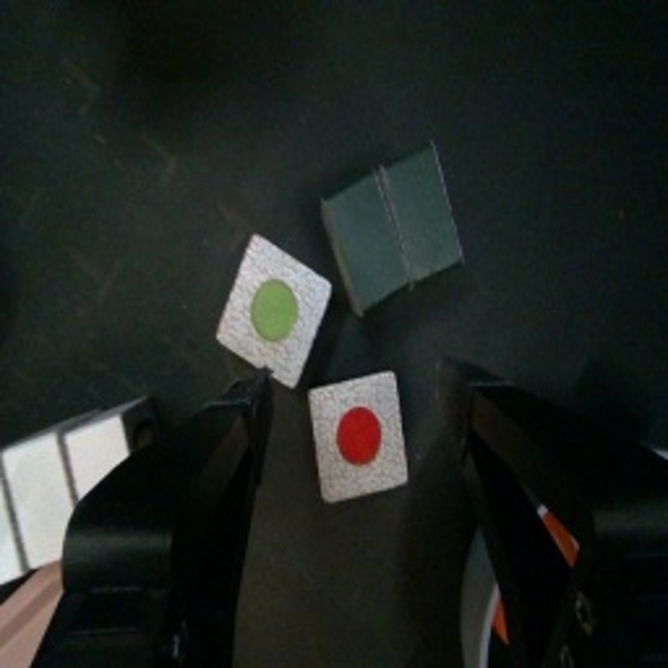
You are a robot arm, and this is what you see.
Question: Pick the farther one: the dark green roll at pixel (395, 220) or the black worktop at pixel (157, 157).
Answer: black worktop

Question: What's the depth of the spot at pixel (447, 489) in this frame? (in cm)
Answer: 18.7

Question: is the camera less than 9 cm away from the spot at pixel (544, 97)
Answer: No.

Question: What's the depth to the spot at pixel (476, 66)? (in cm)
Answer: 18.5

Question: How far away does the spot at pixel (624, 183) sit from the point where this was shot? (in cm)
Answer: 18.8

Question: Along the viewing direction, how far away is the spot at pixel (421, 494)? (in cm)
Answer: 18.6

Question: Tell me the distance from the viewpoint to the spot at pixel (429, 309). (in cm)
Answer: 18.5

Question: Compute the depth of the spot at pixel (465, 301) in camera coordinates. (in cm)
Answer: 18.6

